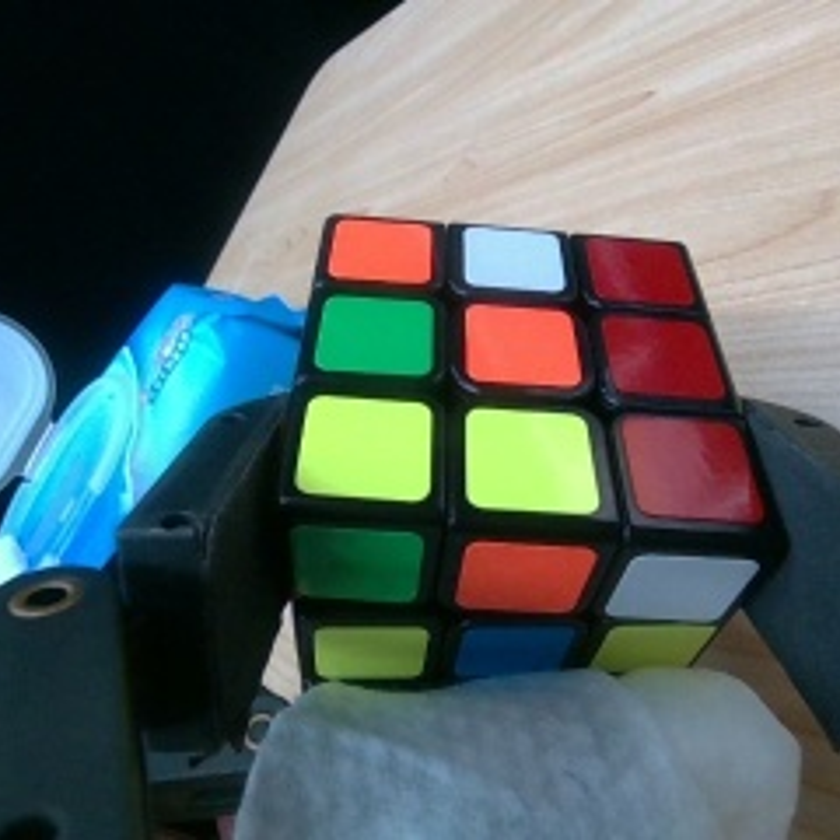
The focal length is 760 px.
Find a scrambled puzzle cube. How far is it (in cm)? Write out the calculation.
Location: (505, 456)
Edge pixels: (288, 451), (750, 451)
Apparent size = 750 - 288 = 462 px
Actual size ≈ 5.4 cm
Depth = focal length * actual size / apparent size = 760 * 5.4 / 462 = 8.9 cm
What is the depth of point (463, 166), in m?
0.330
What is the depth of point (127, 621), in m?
0.064
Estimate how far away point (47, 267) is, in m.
0.977
